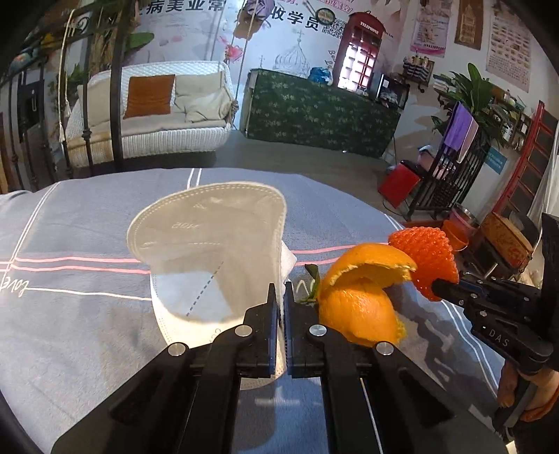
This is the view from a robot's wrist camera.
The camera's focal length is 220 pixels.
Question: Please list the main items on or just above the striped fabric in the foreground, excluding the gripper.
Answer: White curved item, orange fruit-like object, orange textured object

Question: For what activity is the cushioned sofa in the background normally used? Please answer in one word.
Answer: Sitting

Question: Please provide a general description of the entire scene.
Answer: A dark gripper extends over a blue-grey striped surface, near a white curved item and bright orange objects. A person's hand is partly visible at the right, holding a dark device. Behind the surface is a room with a pale sofa, a green-covered counter, plants and a decorated wall.

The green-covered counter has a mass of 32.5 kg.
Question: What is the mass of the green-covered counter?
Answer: 32.5 kg

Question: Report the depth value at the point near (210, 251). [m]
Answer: I'd estimate 0.16 m.

